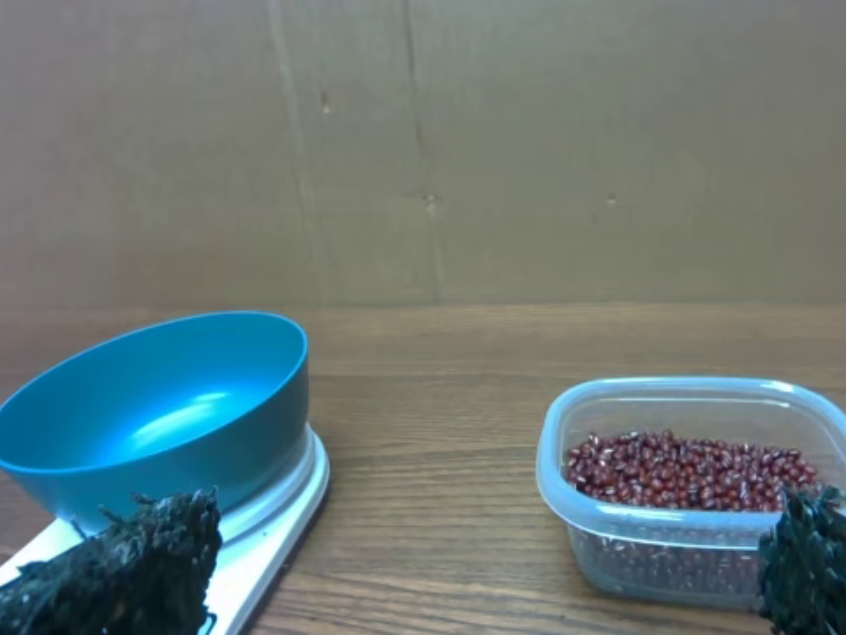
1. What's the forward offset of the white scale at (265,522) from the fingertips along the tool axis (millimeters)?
175 millimeters ahead.
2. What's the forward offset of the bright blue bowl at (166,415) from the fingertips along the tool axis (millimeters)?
257 millimeters ahead.
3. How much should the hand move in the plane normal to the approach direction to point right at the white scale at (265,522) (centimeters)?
The alignment correction needed for the white scale at (265,522) in gripper coordinates is 13.7 centimeters left and 17.4 centimeters down.
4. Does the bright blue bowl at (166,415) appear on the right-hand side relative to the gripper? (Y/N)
N.
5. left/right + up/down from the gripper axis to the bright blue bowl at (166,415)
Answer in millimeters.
The in-plane displacement from the gripper axis to the bright blue bowl at (166,415) amounts to 235 millimeters left and 157 millimeters down.
